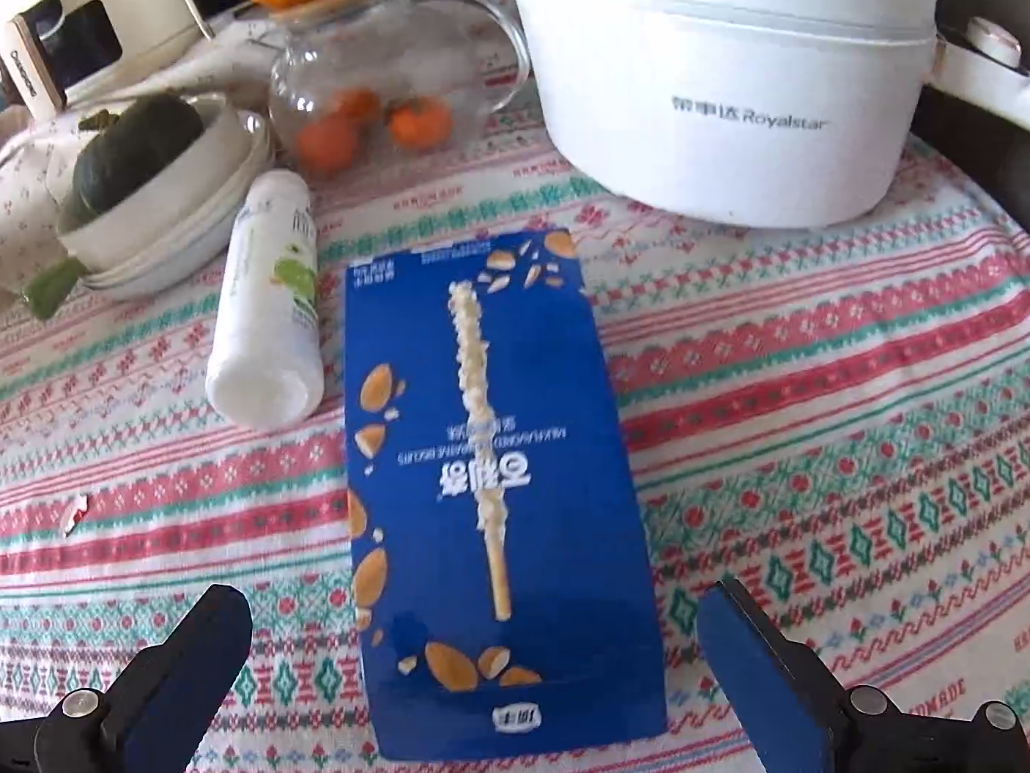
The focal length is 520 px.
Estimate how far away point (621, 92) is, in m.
0.171
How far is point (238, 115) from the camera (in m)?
0.268
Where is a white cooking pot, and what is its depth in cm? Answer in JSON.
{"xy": [738, 77], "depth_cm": 13.9}
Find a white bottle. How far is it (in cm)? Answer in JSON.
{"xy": [265, 371], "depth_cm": 19.0}
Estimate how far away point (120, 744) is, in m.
0.051
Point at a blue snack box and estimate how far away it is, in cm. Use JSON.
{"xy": [505, 596], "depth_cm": 12.7}
